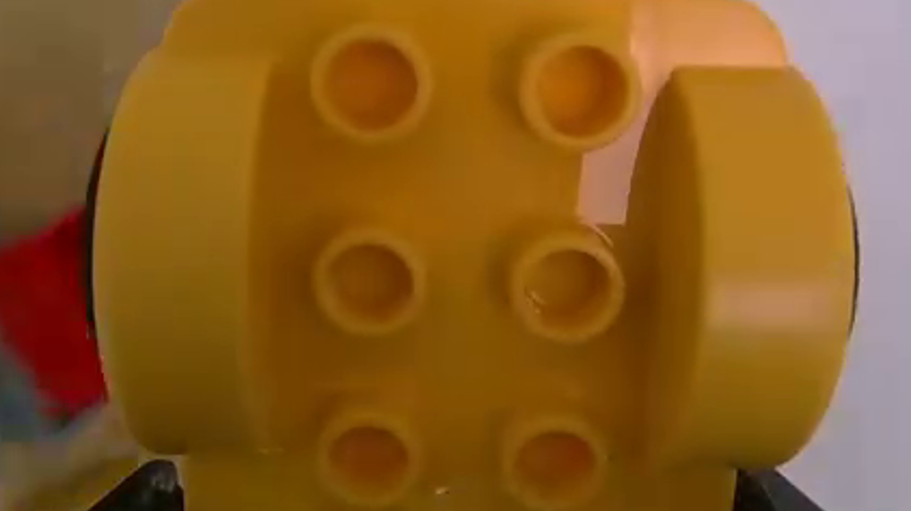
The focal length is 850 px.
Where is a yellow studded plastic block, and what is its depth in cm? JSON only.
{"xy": [460, 410], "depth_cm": 7.3}
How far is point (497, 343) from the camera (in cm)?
7.1
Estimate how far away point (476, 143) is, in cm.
6.9
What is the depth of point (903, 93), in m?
0.158
